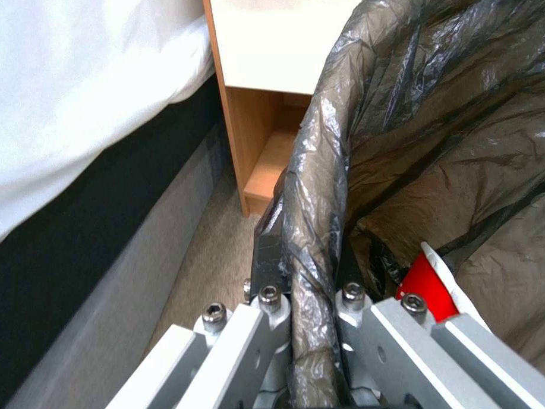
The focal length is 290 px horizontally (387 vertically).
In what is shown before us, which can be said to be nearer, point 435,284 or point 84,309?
point 435,284

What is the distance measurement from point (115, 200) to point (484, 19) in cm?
43.4

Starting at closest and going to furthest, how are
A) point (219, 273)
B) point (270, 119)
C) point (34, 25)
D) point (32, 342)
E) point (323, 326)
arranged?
point (323, 326), point (34, 25), point (32, 342), point (219, 273), point (270, 119)

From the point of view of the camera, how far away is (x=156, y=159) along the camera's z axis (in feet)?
1.571

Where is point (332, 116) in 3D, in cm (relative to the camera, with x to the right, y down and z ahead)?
(2.3, -2.6, 11.2)

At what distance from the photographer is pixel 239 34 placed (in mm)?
493

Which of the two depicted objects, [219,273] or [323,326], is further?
[219,273]

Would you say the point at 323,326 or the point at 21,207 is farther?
the point at 21,207

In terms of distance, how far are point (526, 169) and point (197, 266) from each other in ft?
1.909

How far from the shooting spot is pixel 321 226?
0.105 meters

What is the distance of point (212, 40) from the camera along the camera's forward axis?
51.6 cm

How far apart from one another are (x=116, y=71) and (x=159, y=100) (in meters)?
0.065

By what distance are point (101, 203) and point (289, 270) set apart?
0.375m

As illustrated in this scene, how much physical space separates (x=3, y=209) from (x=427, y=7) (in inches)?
14.38

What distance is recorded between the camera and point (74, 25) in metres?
0.325

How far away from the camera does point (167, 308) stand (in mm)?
599

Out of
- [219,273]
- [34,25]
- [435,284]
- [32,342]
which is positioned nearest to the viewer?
[435,284]

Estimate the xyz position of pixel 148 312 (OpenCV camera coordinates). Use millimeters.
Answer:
(-233, 153, 545)

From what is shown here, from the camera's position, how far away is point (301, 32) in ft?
1.503

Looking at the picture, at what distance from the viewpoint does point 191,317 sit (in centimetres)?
58.6

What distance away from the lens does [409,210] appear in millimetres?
221

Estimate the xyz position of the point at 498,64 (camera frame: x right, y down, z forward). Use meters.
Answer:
(0.129, -0.060, 0.163)

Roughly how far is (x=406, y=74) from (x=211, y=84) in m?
0.506
